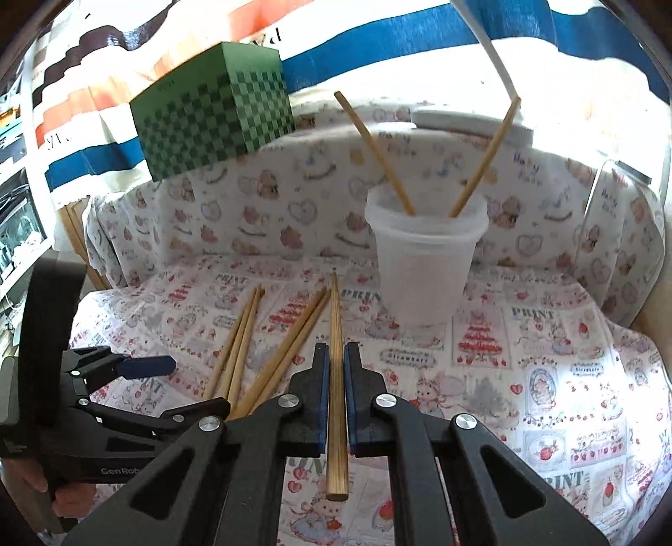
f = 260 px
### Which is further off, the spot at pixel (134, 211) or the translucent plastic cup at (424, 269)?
The spot at pixel (134, 211)

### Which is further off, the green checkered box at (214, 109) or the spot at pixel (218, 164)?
The spot at pixel (218, 164)

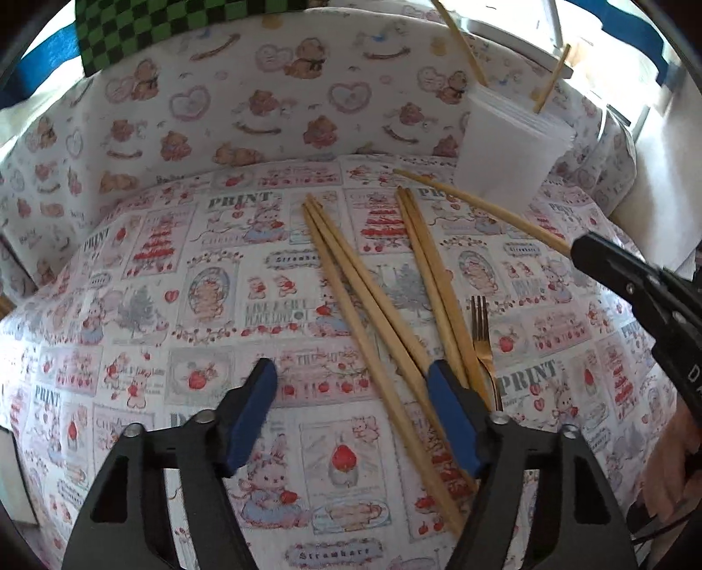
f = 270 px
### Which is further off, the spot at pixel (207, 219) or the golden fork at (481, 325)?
The spot at pixel (207, 219)

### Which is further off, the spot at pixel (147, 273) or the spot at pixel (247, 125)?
The spot at pixel (247, 125)

